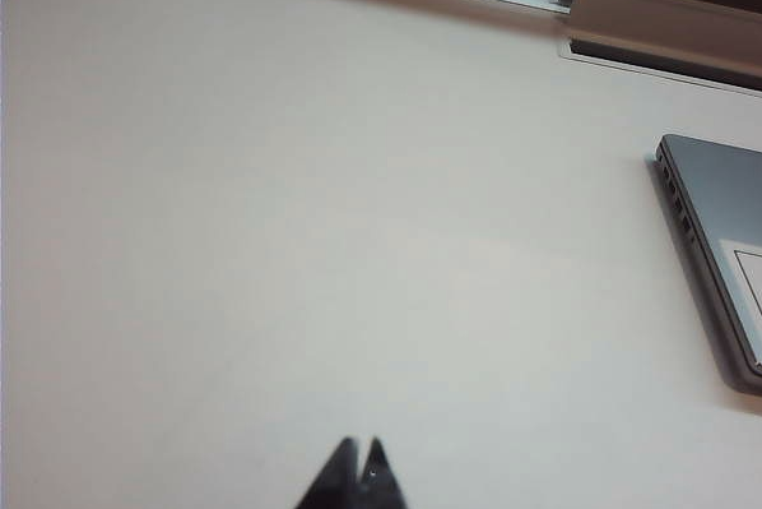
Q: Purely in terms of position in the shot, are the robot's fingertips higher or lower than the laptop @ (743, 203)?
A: Lower
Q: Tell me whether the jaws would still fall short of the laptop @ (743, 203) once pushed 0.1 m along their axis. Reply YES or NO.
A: YES
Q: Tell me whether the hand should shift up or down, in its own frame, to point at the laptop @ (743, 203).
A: Down
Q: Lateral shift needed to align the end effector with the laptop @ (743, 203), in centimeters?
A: Right 21.7 cm
